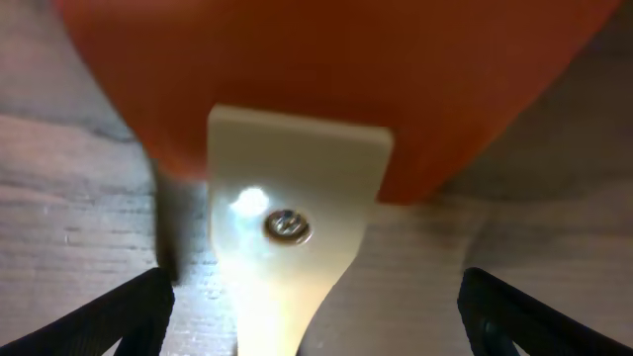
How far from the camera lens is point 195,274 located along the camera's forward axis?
0.327ft

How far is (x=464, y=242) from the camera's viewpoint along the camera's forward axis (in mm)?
96

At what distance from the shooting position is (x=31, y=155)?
7.8 centimetres

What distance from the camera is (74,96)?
7.1 cm

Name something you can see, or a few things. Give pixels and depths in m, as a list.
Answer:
- cream handle [296, 227]: 0.071 m

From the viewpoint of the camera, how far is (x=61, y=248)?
0.305 feet

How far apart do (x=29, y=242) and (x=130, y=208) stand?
0.034 meters

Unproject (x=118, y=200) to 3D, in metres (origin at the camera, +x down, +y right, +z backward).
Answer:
(0.006, -0.052, -0.085)

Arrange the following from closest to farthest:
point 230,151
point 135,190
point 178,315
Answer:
point 230,151 → point 135,190 → point 178,315

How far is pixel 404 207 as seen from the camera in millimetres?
89

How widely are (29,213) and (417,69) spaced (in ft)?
0.350

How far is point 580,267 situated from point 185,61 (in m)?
0.130

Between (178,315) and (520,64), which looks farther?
(178,315)

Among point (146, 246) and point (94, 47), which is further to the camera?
point (146, 246)

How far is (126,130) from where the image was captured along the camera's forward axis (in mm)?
75

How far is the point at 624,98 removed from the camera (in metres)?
0.075

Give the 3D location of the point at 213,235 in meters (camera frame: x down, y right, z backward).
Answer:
(0.013, -0.023, -0.072)

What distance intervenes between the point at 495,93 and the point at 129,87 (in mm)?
81
